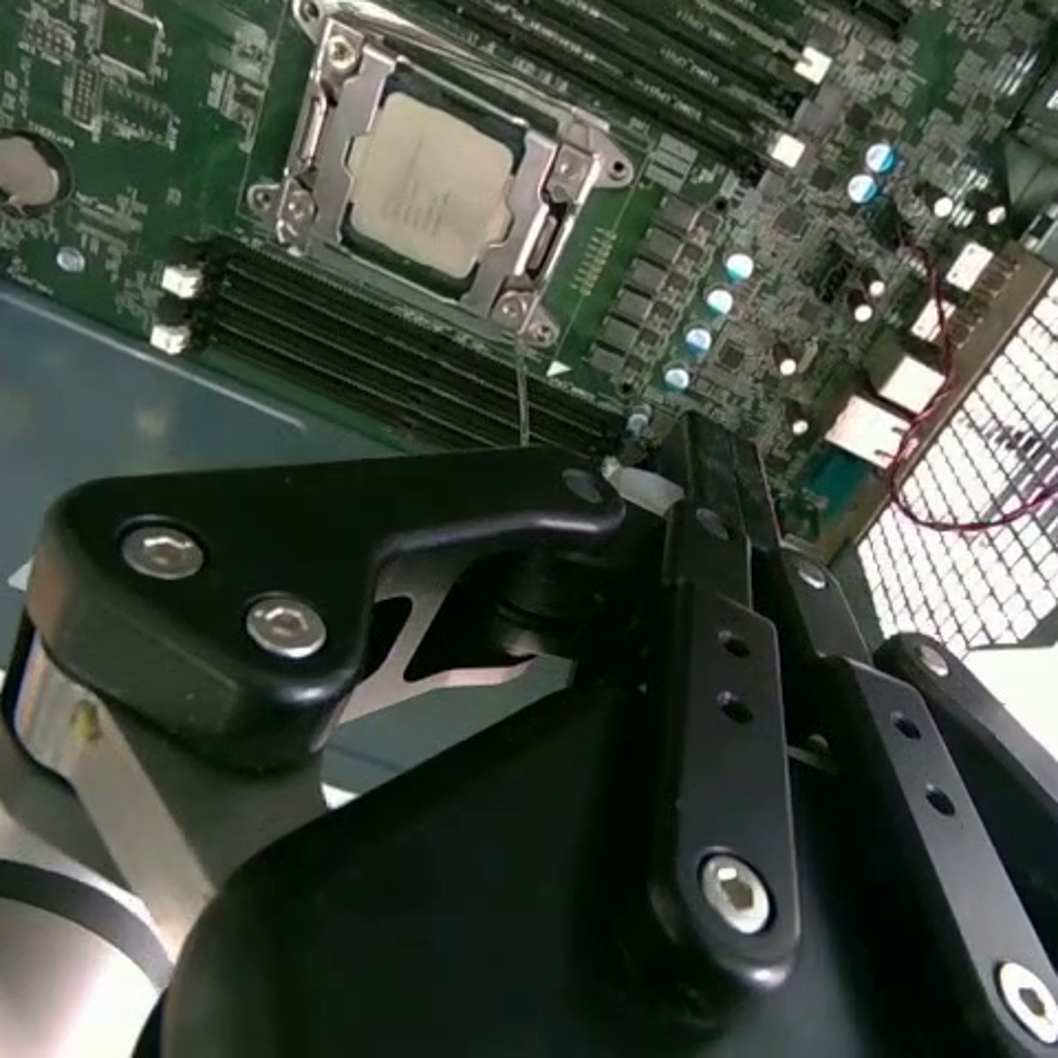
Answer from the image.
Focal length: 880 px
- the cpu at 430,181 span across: 5 centimetres.
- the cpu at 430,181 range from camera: 25 centimetres.
